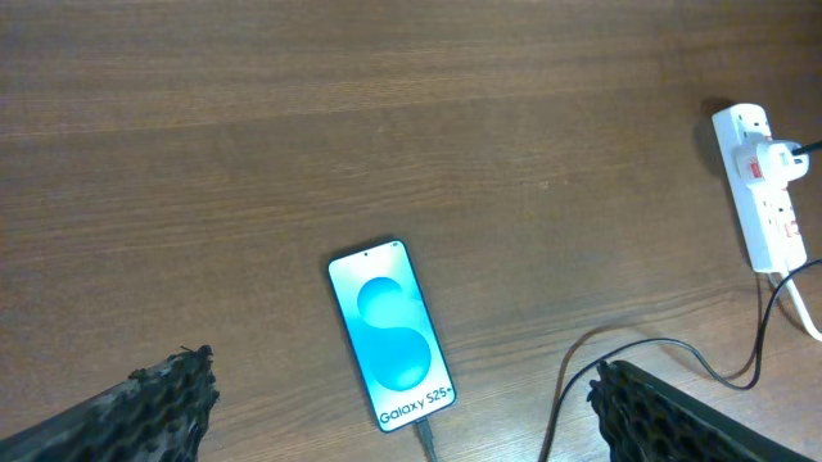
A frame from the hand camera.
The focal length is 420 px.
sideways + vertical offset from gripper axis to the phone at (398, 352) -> left: 0.4in, down: 7.3in
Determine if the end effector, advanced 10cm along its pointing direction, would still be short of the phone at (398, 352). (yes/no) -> yes
